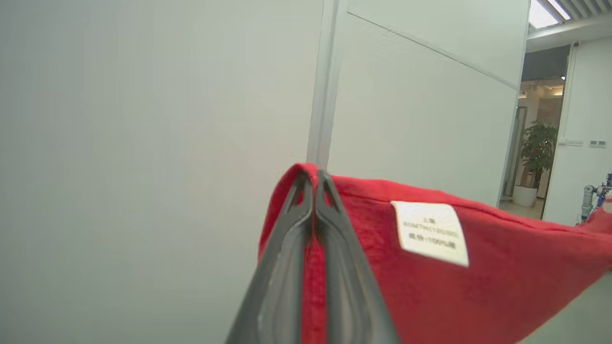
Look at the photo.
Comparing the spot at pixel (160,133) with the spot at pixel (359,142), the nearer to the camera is the spot at pixel (160,133).
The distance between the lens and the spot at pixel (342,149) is 586 mm.
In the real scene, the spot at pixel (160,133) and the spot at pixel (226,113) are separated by 126 mm, point to point.
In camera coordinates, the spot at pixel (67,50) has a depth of 347 mm.
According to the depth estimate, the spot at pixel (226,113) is 475 mm from the camera.
